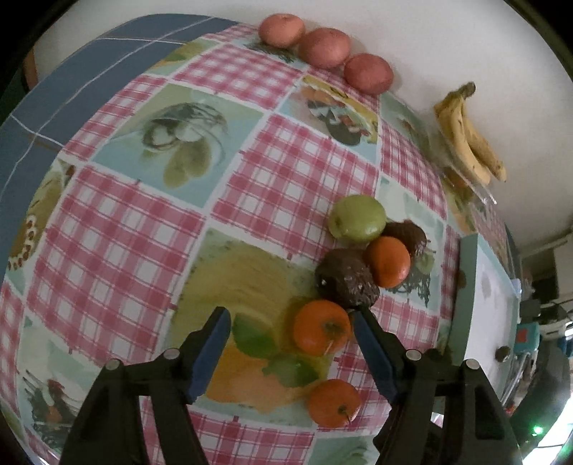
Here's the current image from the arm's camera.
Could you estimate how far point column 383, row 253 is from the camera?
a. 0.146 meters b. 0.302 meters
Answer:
a.
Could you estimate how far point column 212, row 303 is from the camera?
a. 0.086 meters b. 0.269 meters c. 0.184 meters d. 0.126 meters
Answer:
d.
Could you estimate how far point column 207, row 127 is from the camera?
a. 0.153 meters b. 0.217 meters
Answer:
a.
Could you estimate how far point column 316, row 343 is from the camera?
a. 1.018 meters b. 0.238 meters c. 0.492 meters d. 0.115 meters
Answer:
d.
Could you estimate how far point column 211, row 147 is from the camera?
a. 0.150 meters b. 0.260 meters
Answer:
a.
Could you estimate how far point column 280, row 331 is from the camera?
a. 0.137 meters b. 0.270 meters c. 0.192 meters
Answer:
a.
